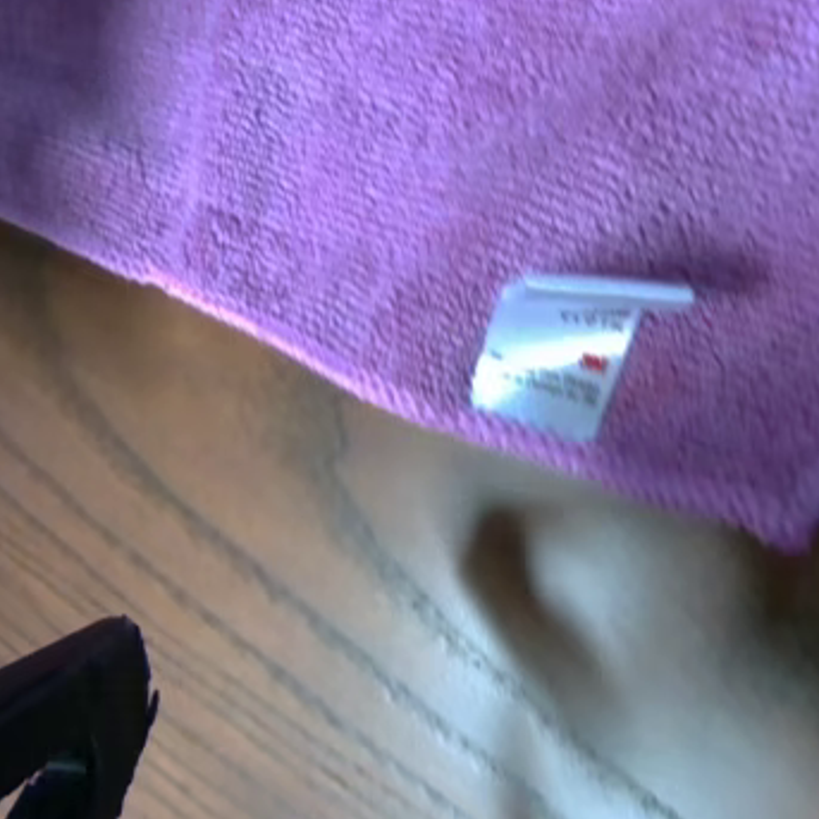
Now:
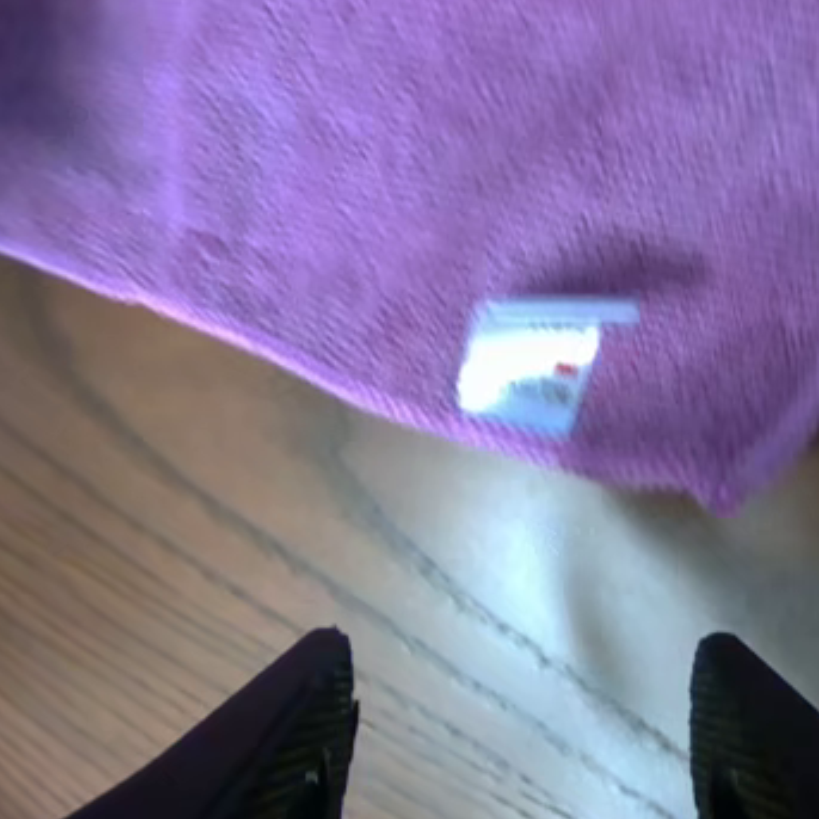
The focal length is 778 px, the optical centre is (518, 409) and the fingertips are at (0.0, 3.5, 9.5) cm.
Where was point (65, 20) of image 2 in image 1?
[110, 0]
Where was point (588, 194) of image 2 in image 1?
[636, 168]
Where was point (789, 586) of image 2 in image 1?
out of view
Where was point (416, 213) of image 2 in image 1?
[446, 192]
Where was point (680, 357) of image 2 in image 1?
[725, 356]
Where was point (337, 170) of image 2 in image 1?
[367, 152]
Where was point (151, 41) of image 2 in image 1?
[190, 17]
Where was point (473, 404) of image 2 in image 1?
[487, 399]
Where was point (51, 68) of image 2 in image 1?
[93, 47]
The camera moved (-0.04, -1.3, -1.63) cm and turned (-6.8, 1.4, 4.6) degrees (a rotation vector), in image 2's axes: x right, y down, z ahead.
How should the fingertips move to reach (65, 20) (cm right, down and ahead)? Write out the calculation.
Match in image 1: (110, 0)
Lens distortion: small
With the camera's turn undone = (110, 0) rotated by (6.8, -1.4, -4.6) degrees = (16, -94)
Shift in y = -94 − 20 = -114 px
Pixels from centre = -94 − 409 = -503 px
Depth = (focal length × move down − pixels from centre × move ahead) ÷ shift = (778 × (-1.3) − (-503) × (-1.63)) ÷ (-114) = (-1011.4 − 819.89) ÷ (-114) = -1831.29 ÷ (-114) = 16.1 cm
Right of the camera ≈ -9.5 cm
Down from the camera ≈ -8.2 cm
Offset = (right, down, depth) − fingertips = (-9.5, -8.2, 16.1) − (0.0, 3.5, 9.5) = (-9.5, -11.7, 6.6) cm
Would closing now pinch that exact spot? no
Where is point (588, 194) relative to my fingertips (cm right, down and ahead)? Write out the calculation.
Match in image 1: (636, 168)
Lens distortion: small
With the camera's turn undone = (636, 168) rotated by (6.8, -1.4, -4.6) degrees = (597, 55)
Shift in y = 55 − 194 = -139 px
Pixels from centre = 55 − 409 = -354 px
Depth = (focal length × move down − pixels from centre × move ahead) ÷ shift = (778 × (-1.3) − (-354) × (-1.63)) ÷ (-139) = (-1011.4 − 577.02) ÷ (-139) = -1588.42 ÷ (-139) = 11.4 cm
Right of the camera = (x − centre x) × depth ÷ focal length = (588 − 518) × 11.4 ÷ 778 = 1.0 cm
Down from the camera = (y − centre y) × depth ÷ focal length = (194 − 409) × 11.4 ÷ 778 = -3.2 cm
Offset = (right, down, depth) − fingertips = (1.0, -3.2, 11.4) − (0.0, 3.5, 9.5) = (1.0, -6.7, 1.9) cm
Would closing now pinch that exact spot? no
